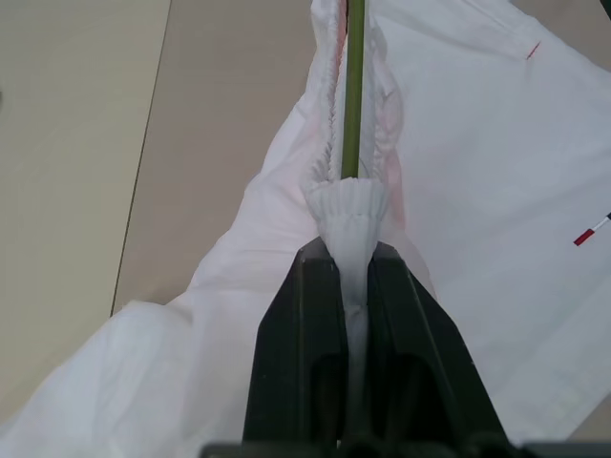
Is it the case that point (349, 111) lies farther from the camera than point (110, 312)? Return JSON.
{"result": false}

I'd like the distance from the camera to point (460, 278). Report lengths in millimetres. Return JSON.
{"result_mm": 225}

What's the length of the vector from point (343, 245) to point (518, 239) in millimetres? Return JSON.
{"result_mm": 197}

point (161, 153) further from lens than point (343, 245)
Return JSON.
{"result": true}

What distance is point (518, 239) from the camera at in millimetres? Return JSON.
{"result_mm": 228}

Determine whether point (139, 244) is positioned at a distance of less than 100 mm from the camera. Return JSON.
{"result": false}

